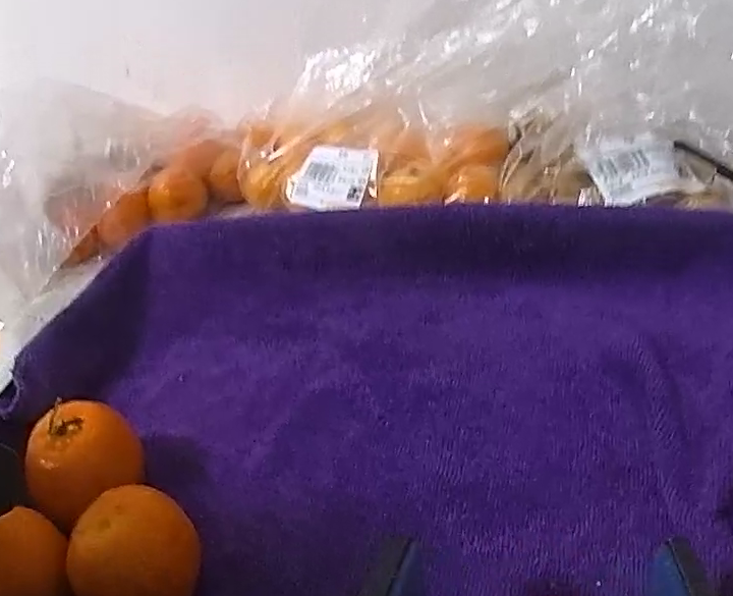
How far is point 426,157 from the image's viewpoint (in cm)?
31.6

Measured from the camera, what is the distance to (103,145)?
0.353m

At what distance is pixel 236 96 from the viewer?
0.456m

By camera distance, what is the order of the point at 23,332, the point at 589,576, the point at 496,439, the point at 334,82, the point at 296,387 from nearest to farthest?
the point at 589,576 < the point at 496,439 < the point at 296,387 < the point at 23,332 < the point at 334,82

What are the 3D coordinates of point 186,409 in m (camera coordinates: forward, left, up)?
(0.234, 0.071, -0.040)

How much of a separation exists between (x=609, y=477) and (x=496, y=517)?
0.035 meters

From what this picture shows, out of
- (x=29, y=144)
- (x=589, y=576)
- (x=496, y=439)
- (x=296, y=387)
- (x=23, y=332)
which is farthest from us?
(x=23, y=332)

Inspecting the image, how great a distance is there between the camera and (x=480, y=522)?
161 mm

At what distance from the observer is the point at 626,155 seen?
0.271 metres

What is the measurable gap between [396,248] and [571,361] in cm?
9.2

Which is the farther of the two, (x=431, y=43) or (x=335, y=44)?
(x=335, y=44)

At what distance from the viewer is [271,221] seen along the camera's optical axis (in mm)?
283

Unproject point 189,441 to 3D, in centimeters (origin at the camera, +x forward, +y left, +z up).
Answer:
(21.8, 6.6, -4.9)

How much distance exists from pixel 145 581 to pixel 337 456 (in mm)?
74

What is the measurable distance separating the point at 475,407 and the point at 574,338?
0.047 metres

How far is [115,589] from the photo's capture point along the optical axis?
0.471 feet

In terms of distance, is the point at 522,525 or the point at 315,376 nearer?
the point at 522,525

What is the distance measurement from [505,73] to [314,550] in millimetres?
272

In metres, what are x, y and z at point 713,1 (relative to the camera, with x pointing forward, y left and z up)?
(0.283, -0.177, 0.175)

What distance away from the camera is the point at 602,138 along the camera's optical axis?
0.920ft

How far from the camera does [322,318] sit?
0.867 feet

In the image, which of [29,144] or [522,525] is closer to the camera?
[522,525]

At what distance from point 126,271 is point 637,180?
0.792ft
